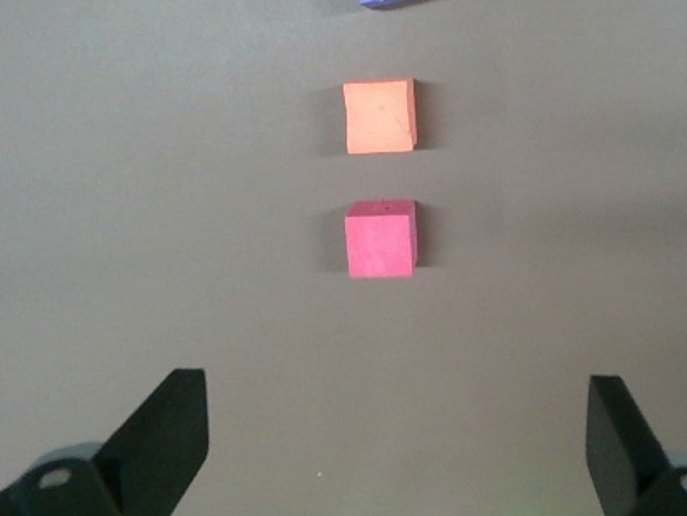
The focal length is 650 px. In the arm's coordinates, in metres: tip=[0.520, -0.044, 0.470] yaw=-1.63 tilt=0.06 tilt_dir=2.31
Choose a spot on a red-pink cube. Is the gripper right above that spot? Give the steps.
Red-pink cube: pixel (379, 227)
Spot straight below the gripper: (449, 166)
Error right in the image ≈ -0.064 m
Error up in the image ≈ -0.049 m
Image right, in the arm's axes = (cos(yaw), sin(yaw)) = (cos(-1.63), sin(-1.63)) = (-0.059, -0.998)
Image up, in the arm's axes = (-sin(yaw), cos(yaw)) = (0.998, -0.059)
Move = error right × image right + error up × image up = -0.064 × (-0.059, -0.998) + (-0.049) × (0.998, -0.059) = (-0.045, 0.067) m
Target = tip + move = (0.520, -0.044) + (-0.045, 0.067) = (0.475, 0.023) m
Length of the move = √((-0.045)² + 0.067²) = 0.081 m
Lined up (within 0.02 m)? 0.081 ≥ 0.02, so no
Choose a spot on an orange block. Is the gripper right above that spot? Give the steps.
Orange block: pixel (379, 106)
Spot straight below the gripper: (449, 166)
Error right in the image ≈ -0.060 m
Error up in the image ≈ 0.063 m
Image right, in the arm's axes = (cos(yaw), sin(yaw)) = (cos(-1.63), sin(-1.63)) = (-0.059, -0.998)
Image up, in the arm's axes = (-sin(yaw), cos(yaw)) = (0.998, -0.059)
Move = error right × image right + error up × image up = -0.060 × (-0.059, -0.998) + 0.063 × (0.998, -0.059) = (0.066, 0.056) m
Target = tip + move = (0.520, -0.044) + (0.066, 0.056) = (0.586, 0.012) m
Length of the move = √(0.066² + 0.056²) = 0.087 m
Lined up (within 0.02 m)? 0.087 ≥ 0.02, so no
